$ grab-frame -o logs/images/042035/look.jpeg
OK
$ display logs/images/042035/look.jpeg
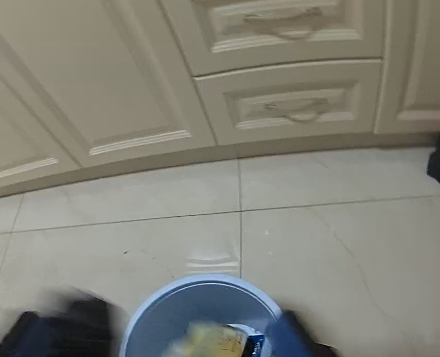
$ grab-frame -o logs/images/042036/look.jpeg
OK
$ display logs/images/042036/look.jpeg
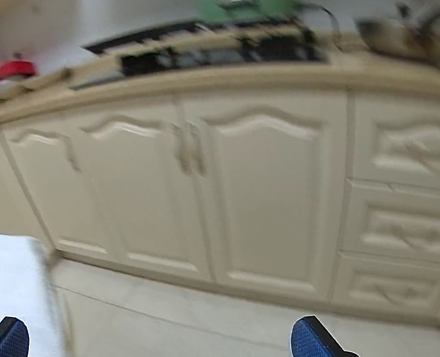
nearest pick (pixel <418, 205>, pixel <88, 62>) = Pixel <418, 205>.
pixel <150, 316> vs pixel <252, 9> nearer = Pixel <252, 9>.
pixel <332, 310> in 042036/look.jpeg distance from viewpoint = 37.8 inches.
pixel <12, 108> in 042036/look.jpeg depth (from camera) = 38.9 inches.
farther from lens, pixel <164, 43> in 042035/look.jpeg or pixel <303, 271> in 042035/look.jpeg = Pixel <303, 271> in 042035/look.jpeg.
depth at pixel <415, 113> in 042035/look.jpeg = 26.7 inches.
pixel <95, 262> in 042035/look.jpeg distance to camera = 31.0 inches.
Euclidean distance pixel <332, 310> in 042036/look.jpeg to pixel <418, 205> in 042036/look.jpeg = 18.9 inches.
